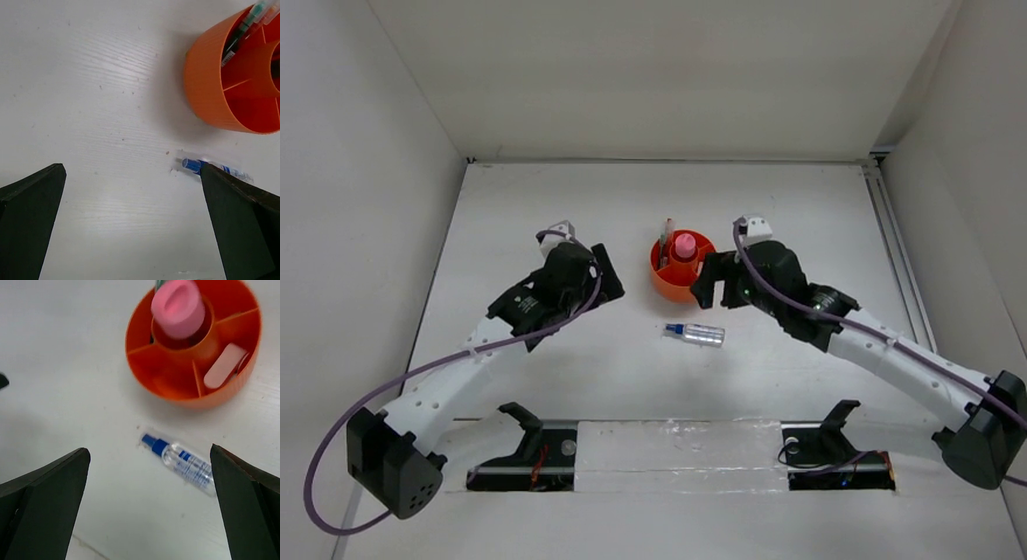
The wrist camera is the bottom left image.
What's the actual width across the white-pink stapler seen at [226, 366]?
About 0.9 in

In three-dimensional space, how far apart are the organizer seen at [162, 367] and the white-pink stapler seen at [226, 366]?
About 3.4 in

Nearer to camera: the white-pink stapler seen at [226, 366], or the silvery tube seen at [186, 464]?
The white-pink stapler

